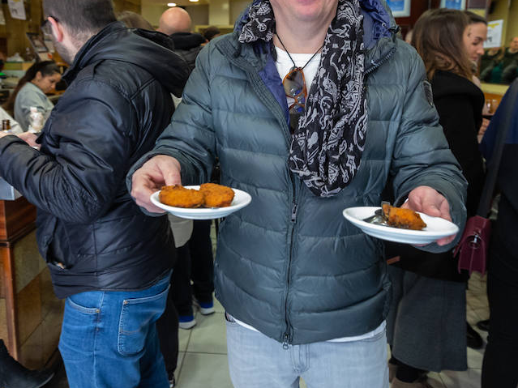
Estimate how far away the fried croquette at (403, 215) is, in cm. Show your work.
Endpoints: (383, 214), (424, 221)
Physical span ≈ 8.5 cm
Span in the image = sqrt((424 - 383)^2 + (221 - 214)^2) = 42 px
Focal length ≈ 500 px
Depth = focal length * physical span / span in the image = 500 * 8.5 / 42 = 101.2 cm
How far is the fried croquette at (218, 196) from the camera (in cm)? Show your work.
Endpoints: (199, 190), (233, 191)
Physical span ≈ 7.6 cm
Span in the image = sqrt((233 - 199)^2 + (191 - 190)^2) = 34 px
Depth = focal length * physical span / span in the image = 500 * 7.6 / 34 = 111.8 cm
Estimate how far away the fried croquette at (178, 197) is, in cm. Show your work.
Endpoints: (158, 195), (204, 198)
Physical span ≈ 9.8 cm
Span in the image = sqrt((204 - 158)^2 + (198 - 195)^2) = 46 px
Depth = focal length * physical span / span in the image = 500 * 9.8 / 46 = 106.5 cm
